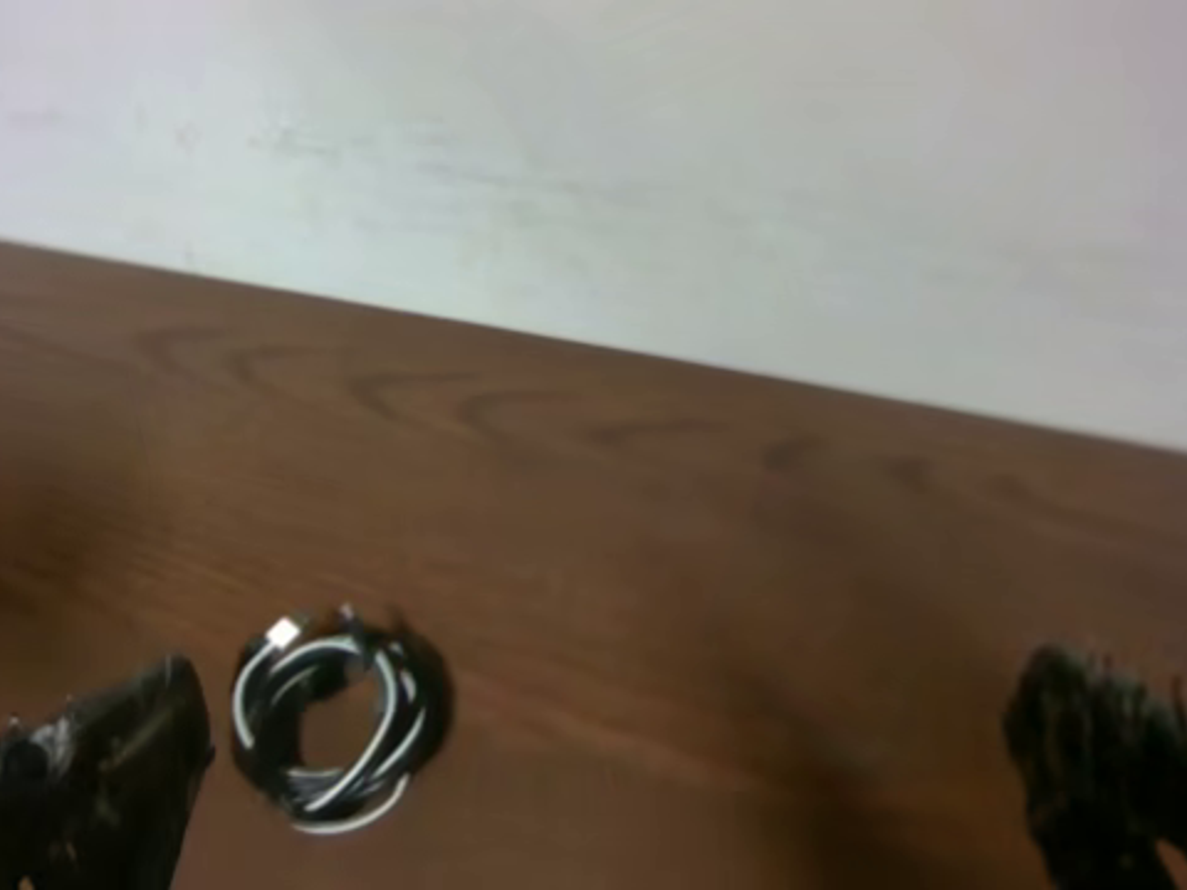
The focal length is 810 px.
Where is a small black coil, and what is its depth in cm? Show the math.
Location: (300, 663)
Edges: (263, 636), (410, 783)
Apparent span = √((410 - 263)² + (783 - 636)²) = 208 px
Real span ≈ 11.5 cm
Distance = focal length · real span / apparent span = 810 · 11.5 / 208 = 44.8 cm
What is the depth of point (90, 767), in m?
0.073
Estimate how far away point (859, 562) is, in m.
0.524
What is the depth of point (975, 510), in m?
0.556
